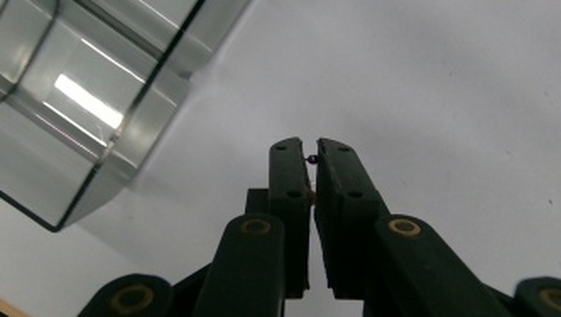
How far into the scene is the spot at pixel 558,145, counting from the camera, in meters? Somewhere near 0.147 m.
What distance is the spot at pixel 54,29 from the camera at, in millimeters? About 145 mm.
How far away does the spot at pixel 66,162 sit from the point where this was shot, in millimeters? 154 mm.
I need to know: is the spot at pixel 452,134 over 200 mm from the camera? no
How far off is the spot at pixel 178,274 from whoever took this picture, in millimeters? Its depth is about 162 mm.
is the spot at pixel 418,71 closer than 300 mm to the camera yes
